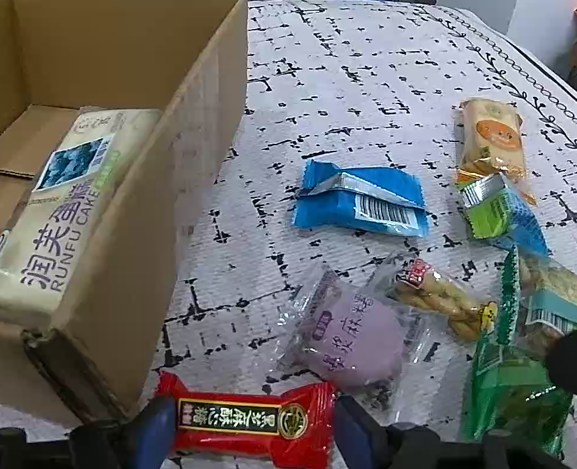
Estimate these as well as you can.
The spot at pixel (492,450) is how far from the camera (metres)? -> The camera is 0.077 metres from the spot at pixel (492,450).
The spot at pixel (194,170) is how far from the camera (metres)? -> The camera is 0.171 metres from the spot at pixel (194,170).
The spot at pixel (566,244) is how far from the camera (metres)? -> The camera is 0.220 metres from the spot at pixel (566,244).
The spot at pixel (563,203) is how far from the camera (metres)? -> The camera is 0.240 metres from the spot at pixel (563,203).
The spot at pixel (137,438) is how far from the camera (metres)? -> The camera is 0.088 metres from the spot at pixel (137,438).
